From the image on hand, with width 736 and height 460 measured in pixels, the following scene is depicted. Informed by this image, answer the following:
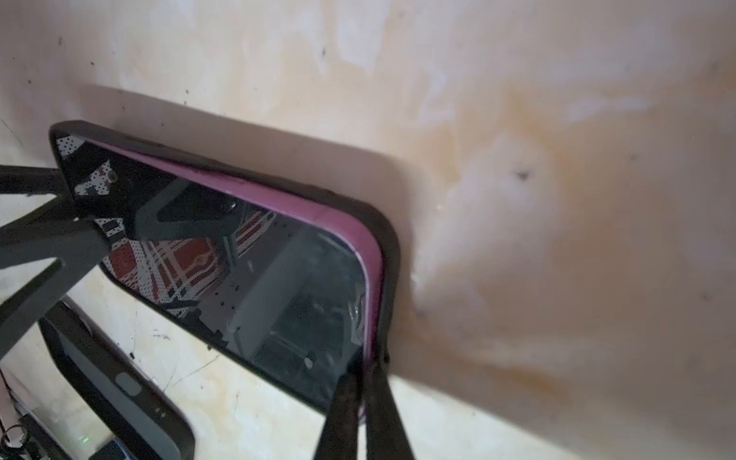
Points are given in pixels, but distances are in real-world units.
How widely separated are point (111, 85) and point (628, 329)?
165 mm

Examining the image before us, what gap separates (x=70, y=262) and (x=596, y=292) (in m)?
0.168

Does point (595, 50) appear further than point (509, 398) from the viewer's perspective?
No

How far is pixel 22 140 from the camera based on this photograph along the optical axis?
0.524 feet

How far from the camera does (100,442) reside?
0.300 meters

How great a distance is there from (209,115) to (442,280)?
0.264 ft

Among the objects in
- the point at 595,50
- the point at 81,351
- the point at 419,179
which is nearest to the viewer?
the point at 595,50

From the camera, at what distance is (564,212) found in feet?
0.205

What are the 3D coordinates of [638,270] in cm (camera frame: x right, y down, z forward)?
(5.0, 0.7, 6.1)

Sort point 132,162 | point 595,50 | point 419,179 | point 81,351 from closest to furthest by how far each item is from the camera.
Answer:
point 595,50 → point 419,179 → point 132,162 → point 81,351

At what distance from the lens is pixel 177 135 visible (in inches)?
4.09

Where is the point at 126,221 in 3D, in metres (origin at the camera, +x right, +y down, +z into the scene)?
(-0.092, -0.003, 0.121)

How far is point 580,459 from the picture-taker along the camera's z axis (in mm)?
81

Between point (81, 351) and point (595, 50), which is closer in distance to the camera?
point (595, 50)

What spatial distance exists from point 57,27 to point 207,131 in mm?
79

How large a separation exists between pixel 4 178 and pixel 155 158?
3.28 inches

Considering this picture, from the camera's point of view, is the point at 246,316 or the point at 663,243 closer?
the point at 663,243

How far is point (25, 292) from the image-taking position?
0.116 m

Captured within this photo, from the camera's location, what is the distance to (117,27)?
99 mm

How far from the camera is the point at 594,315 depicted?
2.64 inches

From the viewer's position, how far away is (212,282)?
0.109m

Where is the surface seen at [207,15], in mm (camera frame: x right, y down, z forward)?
(-42, -53, 82)

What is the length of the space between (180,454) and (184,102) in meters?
0.188
